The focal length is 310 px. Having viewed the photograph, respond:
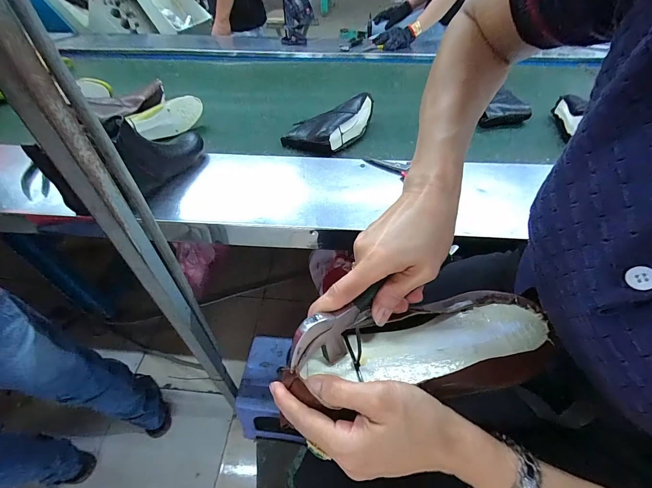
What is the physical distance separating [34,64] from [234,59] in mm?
1126

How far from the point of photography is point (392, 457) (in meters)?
0.204

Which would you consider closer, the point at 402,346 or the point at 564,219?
the point at 564,219

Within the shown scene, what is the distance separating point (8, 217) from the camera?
60.9cm

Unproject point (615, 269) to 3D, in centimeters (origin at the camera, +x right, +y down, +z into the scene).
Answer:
(16.2, 1.4, 17.1)

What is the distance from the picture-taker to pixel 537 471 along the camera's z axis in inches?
7.86

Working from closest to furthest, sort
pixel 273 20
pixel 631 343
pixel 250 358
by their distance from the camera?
pixel 631 343
pixel 250 358
pixel 273 20

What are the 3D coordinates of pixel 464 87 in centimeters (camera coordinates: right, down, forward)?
(12.4, -14.0, 27.4)

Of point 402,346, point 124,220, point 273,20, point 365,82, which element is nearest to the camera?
point 402,346

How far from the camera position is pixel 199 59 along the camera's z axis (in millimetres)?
1247

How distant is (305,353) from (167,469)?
1.038 meters

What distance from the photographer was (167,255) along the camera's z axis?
48.6cm

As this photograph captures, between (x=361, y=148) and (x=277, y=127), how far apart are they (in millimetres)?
269

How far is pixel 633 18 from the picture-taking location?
0.532 ft

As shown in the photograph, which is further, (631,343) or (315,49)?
(315,49)

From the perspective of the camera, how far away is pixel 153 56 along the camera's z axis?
1263 millimetres

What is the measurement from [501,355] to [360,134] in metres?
0.681

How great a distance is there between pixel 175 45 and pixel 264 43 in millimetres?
406

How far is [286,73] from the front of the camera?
1130 millimetres

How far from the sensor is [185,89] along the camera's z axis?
3.742 feet

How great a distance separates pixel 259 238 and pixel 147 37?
1.426 m

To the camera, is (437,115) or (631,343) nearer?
(631,343)

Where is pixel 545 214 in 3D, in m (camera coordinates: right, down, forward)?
(0.152, -0.020, 0.212)
